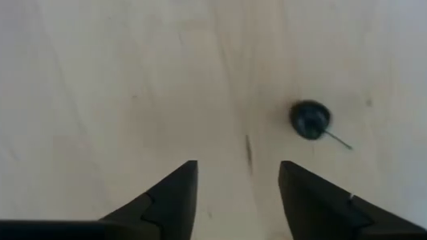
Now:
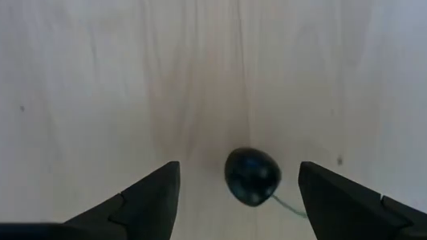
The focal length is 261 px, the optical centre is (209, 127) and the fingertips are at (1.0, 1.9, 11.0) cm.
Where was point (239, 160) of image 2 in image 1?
[299, 109]
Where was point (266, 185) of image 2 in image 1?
[321, 123]
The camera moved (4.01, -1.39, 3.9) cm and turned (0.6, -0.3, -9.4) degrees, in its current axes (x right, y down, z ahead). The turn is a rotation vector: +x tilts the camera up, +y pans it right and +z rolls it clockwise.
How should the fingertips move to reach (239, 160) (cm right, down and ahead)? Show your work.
In image 1: (299, 109)
Lens distortion: small
Corrected for the turn = (299, 109) rotated by (-0.6, 0.3, 9.4) degrees = (302, 127)
Parallax in x = 302 - 239 = 63 px
Pixels from centre = 302 - 209 = 93 px
Depth = (focal length * move right - pixels from centre * move ahead) / parallax = (261 * 4.01 - 93 * 3.9) / 63 = (1046.61 - 362.7) / 63 = 683.91 / 63 = 10.9 cm
Right of the camera = (x - centre x) * depth / focal length = (239 - 209) * 10.9 / 261 = 1.3 cm
Down from the camera = (y - centre y) * depth / focal length = (160 - 127) * 10.9 / 261 = 1.4 cm
Offset = (right, down, depth) - fingertips = (1.3, 1.4, 10.9) - (1.0, 1.9, 11.0) = (0.3, -0.5, -0.1) cm
Would closing now pinch that exact spot? yes
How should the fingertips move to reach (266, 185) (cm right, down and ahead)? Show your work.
In image 1: (321, 123)
Lens distortion: small
Corrected for the turn = (321, 123) rotated by (-0.6, 0.3, 9.4) degrees = (322, 144)
Parallax in x = 322 - 266 = 56 px
Pixels from centre = 322 - 209 = 113 px
Depth = (focal length * move right - pixels from centre * move ahead) / parallax = (261 * 4.01 - 113 * 3.9) / 56 = (1046.61 - 440.7) / 56 = 605.91 / 56 = 10.8 cm
Right of the camera = (x - centre x) * depth / focal length = (266 - 209) * 10.8 / 261 = 2.4 cm
Down from the camera = (y - centre y) * depth / focal length = (185 - 127) * 10.8 / 261 = 2.4 cm
Offset = (right, down, depth) - fingertips = (2.4, 2.4, 10.8) - (1.0, 1.9, 11.0) = (1.4, 0.5, -0.2) cm
Would closing now pinch that exact spot? yes
